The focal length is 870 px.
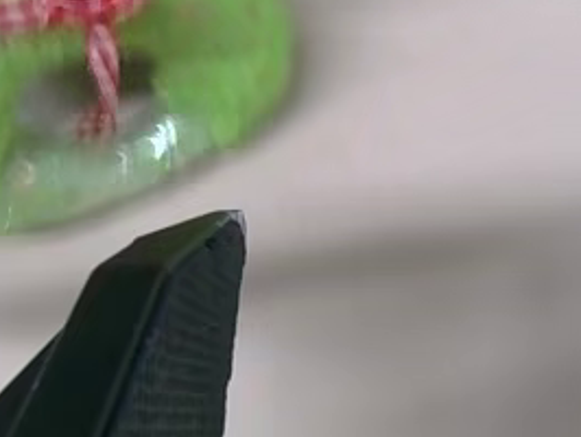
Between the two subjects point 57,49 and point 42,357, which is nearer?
point 42,357

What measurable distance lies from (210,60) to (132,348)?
0.108m

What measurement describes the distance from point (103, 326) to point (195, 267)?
0.043 ft

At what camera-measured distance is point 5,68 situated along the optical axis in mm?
158

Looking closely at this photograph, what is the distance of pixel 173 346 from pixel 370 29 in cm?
12.8

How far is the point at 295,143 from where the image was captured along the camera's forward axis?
0.590 ft

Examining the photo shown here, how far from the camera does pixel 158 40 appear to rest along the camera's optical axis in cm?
16.7

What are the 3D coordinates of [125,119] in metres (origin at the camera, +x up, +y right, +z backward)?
(0.019, -0.031, -0.168)

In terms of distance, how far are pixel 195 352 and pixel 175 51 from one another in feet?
0.317

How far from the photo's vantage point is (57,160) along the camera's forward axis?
166mm

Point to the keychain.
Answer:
(64, 88)

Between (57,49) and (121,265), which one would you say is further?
(57,49)

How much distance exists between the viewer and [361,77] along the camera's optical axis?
0.186 metres

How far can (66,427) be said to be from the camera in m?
0.066

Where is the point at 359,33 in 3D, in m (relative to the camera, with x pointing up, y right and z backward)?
(0.041, 0.015, -0.190)

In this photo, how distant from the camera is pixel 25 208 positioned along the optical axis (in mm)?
167

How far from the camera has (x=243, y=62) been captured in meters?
0.172
